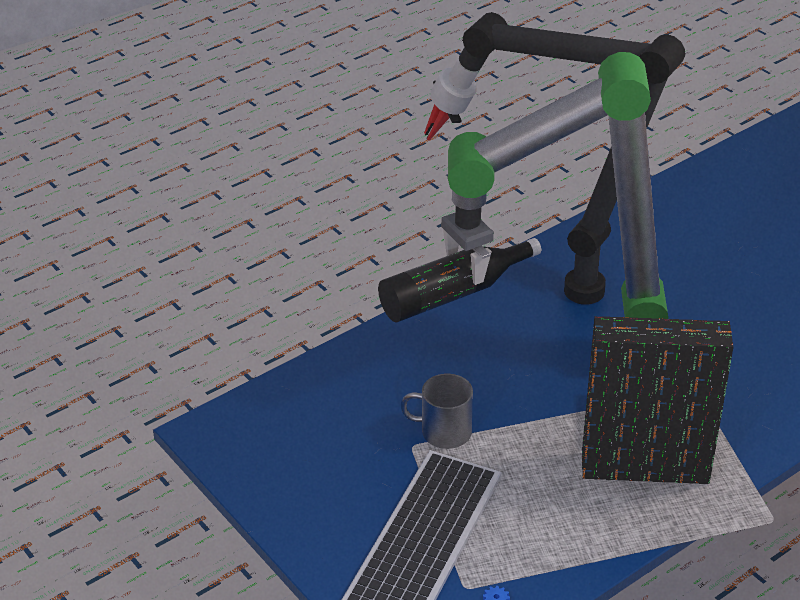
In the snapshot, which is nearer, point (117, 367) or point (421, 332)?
point (421, 332)

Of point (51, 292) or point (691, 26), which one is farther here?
point (691, 26)

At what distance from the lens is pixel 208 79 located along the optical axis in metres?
5.025

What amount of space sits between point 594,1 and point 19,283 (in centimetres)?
234.2

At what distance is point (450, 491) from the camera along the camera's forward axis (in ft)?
8.144

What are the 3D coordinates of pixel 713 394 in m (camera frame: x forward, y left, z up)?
(2.378, -0.493, -0.149)

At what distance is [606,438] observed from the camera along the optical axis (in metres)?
2.457

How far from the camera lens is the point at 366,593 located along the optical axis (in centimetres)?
232.4

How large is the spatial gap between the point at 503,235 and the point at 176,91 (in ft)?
4.263

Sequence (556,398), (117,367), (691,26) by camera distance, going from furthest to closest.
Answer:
(691,26) → (117,367) → (556,398)

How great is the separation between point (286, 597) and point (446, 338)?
890 millimetres

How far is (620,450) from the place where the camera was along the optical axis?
2.473 meters

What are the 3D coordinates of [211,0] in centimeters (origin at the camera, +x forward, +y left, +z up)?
(543.1, 67.7, 107.6)

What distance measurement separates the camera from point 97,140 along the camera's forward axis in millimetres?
4759

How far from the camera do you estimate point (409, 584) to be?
2336mm

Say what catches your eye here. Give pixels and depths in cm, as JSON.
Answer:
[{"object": "box", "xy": [655, 399], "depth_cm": 239.4}, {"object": "keyboard", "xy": [425, 531], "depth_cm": 242.1}]

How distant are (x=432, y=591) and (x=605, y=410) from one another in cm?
39.9

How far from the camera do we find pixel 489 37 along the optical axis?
8.646 feet
